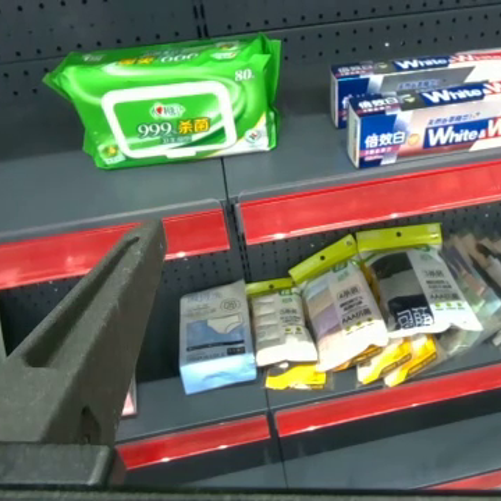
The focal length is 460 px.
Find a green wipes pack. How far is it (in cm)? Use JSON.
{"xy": [173, 102], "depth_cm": 42.1}
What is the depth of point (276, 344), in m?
0.747
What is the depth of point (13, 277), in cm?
42.1
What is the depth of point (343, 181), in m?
0.429
